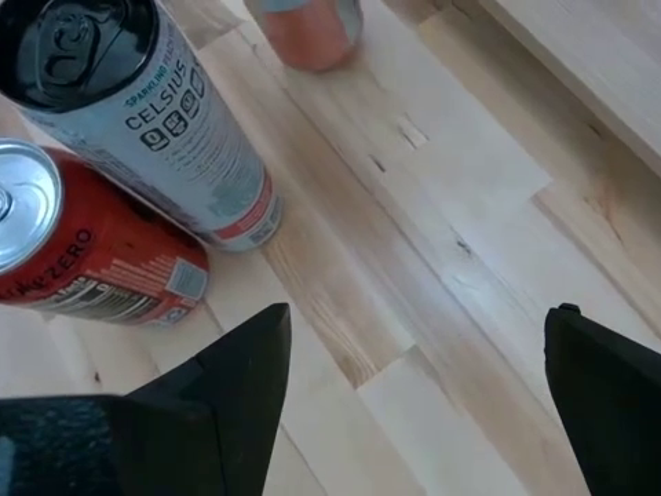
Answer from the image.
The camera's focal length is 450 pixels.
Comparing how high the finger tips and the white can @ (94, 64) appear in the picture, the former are lower.
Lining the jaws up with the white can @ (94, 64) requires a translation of 102 millimetres to the left and 63 millimetres up.
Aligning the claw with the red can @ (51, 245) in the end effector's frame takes 131 millimetres to the left and 2 millimetres up.
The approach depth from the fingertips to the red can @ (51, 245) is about 54 millimetres.
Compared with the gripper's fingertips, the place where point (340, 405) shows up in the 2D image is lower.
